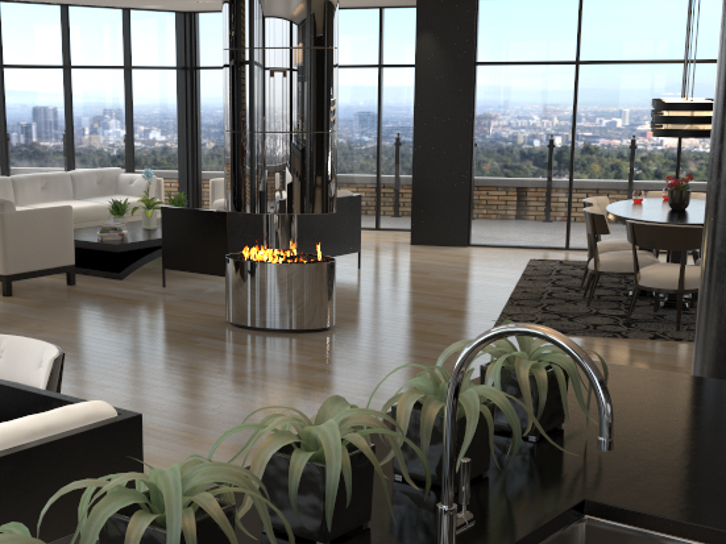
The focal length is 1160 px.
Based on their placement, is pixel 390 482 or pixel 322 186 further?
pixel 322 186

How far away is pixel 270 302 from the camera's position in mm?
8689

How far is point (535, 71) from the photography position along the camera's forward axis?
517 inches

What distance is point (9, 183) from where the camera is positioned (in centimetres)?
1256

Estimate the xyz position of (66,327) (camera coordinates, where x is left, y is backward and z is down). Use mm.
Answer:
(2289, -8823, 424)

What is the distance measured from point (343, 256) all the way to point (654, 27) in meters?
4.04

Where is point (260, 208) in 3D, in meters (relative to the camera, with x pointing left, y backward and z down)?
(0.76, -8.60, -0.46)

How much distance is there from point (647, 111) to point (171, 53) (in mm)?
5946

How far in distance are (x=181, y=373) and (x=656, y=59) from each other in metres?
7.39

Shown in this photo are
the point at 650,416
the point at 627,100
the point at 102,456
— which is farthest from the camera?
the point at 627,100

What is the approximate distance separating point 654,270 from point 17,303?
521 centimetres

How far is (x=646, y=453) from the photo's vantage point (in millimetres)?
2497

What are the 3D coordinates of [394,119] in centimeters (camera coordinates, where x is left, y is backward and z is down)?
(-38, -1474, -189)

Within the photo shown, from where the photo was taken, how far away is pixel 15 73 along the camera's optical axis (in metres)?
12.9

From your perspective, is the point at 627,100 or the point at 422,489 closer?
the point at 422,489

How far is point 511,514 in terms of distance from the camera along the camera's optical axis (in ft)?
6.96

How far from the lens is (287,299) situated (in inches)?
341

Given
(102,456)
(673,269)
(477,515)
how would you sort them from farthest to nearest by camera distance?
1. (673,269)
2. (102,456)
3. (477,515)

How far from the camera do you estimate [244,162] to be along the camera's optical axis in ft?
28.3

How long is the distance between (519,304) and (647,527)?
7778 mm

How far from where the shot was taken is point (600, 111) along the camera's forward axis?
13033 mm

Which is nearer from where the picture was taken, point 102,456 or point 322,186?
point 102,456

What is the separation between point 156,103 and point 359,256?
175 inches
